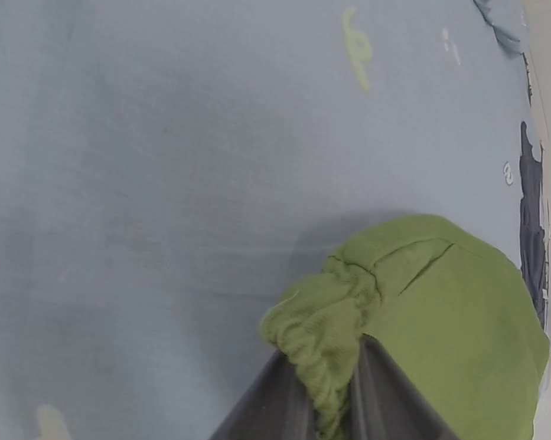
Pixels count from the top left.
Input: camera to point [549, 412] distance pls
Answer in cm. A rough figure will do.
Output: about 60 cm
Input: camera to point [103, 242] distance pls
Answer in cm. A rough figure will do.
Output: about 8 cm
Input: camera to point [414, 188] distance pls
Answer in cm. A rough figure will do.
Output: about 19 cm
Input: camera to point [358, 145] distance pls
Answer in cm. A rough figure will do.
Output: about 15 cm
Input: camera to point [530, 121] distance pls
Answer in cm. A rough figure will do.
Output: about 64 cm
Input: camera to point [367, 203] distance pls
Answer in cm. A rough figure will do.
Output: about 15 cm
